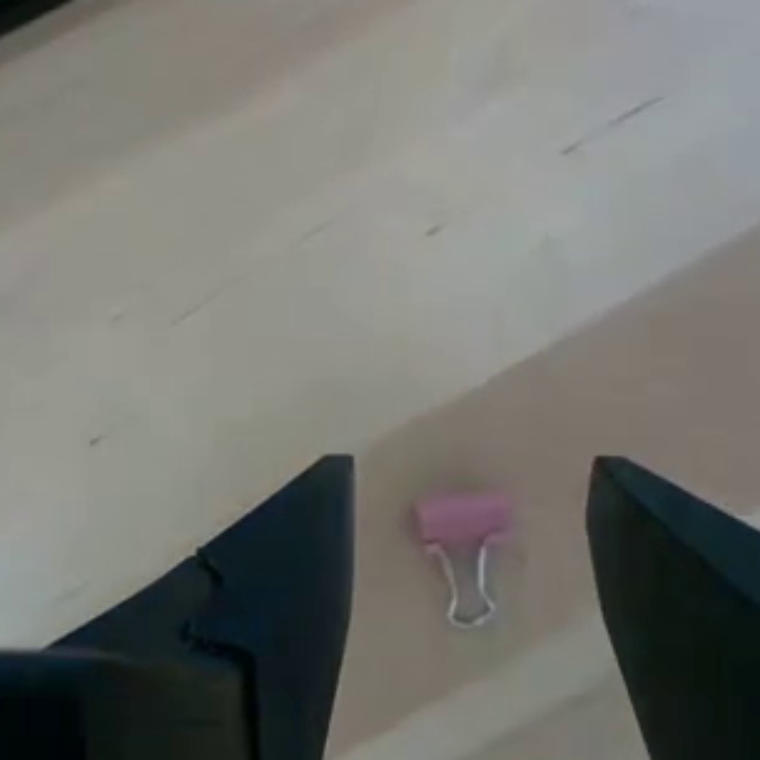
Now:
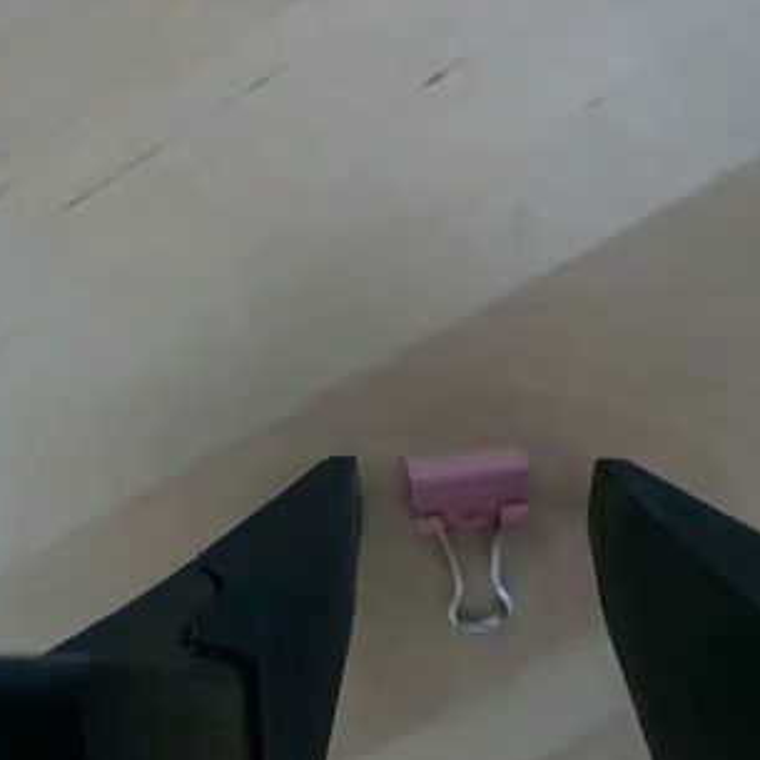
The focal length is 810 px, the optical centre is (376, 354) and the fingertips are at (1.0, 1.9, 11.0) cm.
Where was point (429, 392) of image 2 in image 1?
[433, 455]
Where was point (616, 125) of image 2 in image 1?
[569, 253]
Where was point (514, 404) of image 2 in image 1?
[501, 459]
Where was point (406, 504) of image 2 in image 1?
[415, 534]
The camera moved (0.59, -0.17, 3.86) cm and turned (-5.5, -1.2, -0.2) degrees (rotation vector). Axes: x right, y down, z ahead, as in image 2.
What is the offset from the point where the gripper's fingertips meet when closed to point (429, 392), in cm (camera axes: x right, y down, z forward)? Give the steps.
Match in image 1: (433, 455)
Lens distortion: small
Corrected for the turn = (433, 455) rotated by (5.5, 1.2, 0.2) degrees = (449, 377)
Disparity in x = 449 − 429 = 20 px
Pixels from centre = 449 − 376 = 73 px
Depth = (focal length × move right − pixels from centre × move ahead) ÷ disparity = (810 × 0.59 − 73 × 3.86) ÷ 20 = (477.9 − 281.78) ÷ 20 = 196.12 ÷ 20 = 9.8 cm
Right of the camera = (x − centre x) × depth ÷ focal length = (429 − 376) × 9.8 ÷ 810 = 0.6 cm
Down from the camera = (y − centre y) × depth ÷ focal length = (392 − 354) × 9.8 ÷ 810 = 0.5 cm
From the fingertips = (right, down, depth) − fingertips = (0.6, 0.5, 9.8) − (1.0, 1.9, 11.0) = (-0.4, -1.4, -1.2) cm
Between the fingers? maybe
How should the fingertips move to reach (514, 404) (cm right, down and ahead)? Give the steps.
Match in image 1: (501, 459)
Lens distortion: small
Corrected for the turn = (501, 459) rotated by (5.5, 1.2, 0.2) degrees = (517, 381)
Disparity in y = 381 − 404 = -23 px
Pixels from centre = 381 − 354 = 27 px
Depth = (focal length × move down − pixels from centre × move ahead) ÷ disparity = (810 × (-0.17) − 27 × 3.86) ÷ (-23) = (-137.7 − 104.22) ÷ (-23) = -241.92 ÷ (-23) = 10.5 cm
Right of the camera = (x − centre x) × depth ÷ focal length = (514 − 376) × 10.5 ÷ 810 = 1.8 cm
Down from the camera = (y − centre y) × depth ÷ focal length = (404 − 354) × 10.5 ÷ 810 = 0.6 cm
From the fingertips = (right, down, depth) − fingertips = (1.8, 0.6, 10.5) − (1.0, 1.9, 11.0) = (0.8, -1.3, -0.5) cm
Between the fingers? maybe
